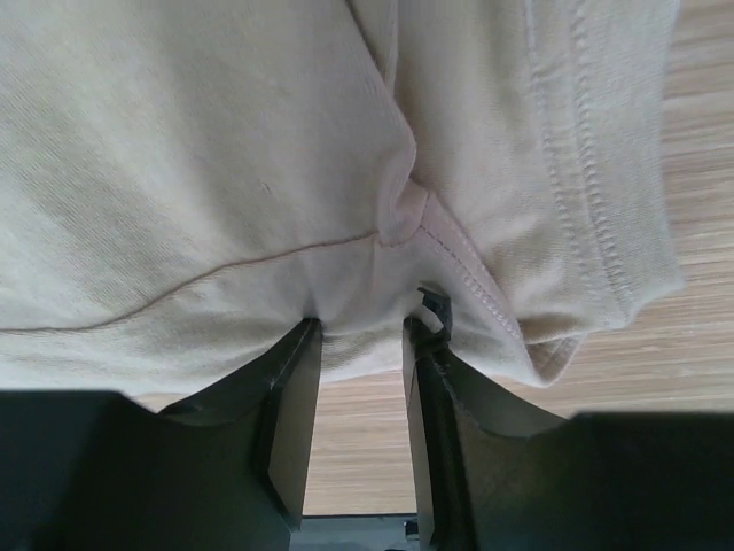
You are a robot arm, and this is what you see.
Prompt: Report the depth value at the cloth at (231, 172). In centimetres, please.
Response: 10.8 cm

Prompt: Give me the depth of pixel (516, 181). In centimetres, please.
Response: 10.7 cm

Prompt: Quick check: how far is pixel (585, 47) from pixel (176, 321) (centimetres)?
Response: 13.1 cm

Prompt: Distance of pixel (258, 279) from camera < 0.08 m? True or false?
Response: False

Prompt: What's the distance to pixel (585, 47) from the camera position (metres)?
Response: 0.086 m

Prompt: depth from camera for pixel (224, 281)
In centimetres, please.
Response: 13.1 cm

